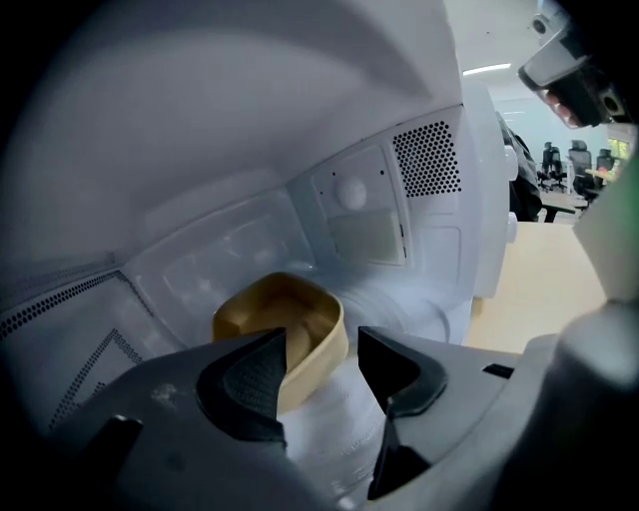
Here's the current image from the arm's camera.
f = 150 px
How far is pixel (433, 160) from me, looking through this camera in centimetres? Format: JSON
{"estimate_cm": 8.9}
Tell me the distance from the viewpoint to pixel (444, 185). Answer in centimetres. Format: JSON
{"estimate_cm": 9.3}
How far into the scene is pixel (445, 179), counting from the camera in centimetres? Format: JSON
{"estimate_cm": 8.9}
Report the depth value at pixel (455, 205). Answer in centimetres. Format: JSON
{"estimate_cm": 9.4}
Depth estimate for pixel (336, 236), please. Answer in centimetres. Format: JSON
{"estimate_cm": 20.8}
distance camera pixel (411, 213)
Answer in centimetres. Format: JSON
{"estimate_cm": 12.4}
